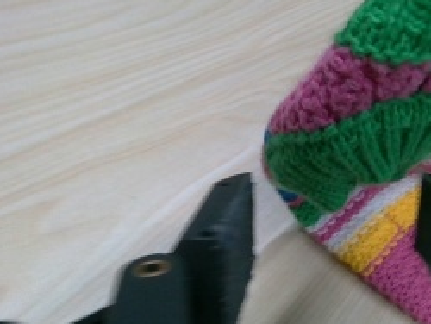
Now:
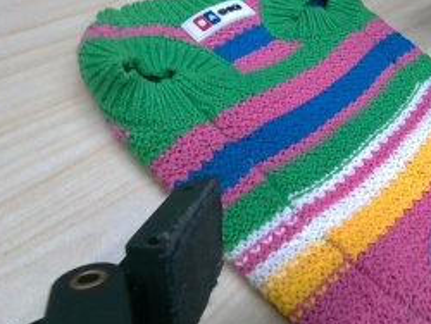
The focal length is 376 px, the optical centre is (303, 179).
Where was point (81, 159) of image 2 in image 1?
[43, 144]
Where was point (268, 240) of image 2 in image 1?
moved
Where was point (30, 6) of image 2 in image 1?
[3, 28]
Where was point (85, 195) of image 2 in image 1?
[44, 172]
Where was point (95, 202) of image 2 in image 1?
[54, 177]
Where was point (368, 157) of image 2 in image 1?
hidden
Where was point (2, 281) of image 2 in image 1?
out of view
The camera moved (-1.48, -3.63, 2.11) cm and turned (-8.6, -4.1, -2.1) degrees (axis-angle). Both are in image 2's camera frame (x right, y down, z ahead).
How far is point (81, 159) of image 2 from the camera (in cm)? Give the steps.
In image 1: (43, 144)
Lens distortion: small
With the camera's turn undone = (43, 144) rotated by (8.6, 4.1, 2.1) degrees = (77, 80)
Shift in y = 80 - 159 = -79 px
Pixels from centre = 80 - 179 = -99 px
Depth = (focal length * move down - pixels from centre * move ahead) / shift = (376 * (-3.63) - (-99) * 2.11) / (-79) = (-1364.88 - (-208.89)) / (-79) = -1155.99 / (-79) = 14.6 cm
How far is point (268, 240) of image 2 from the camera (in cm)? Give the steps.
In image 1: it moved, so can't triangulate
Depth by eye ≈ 13.7 cm
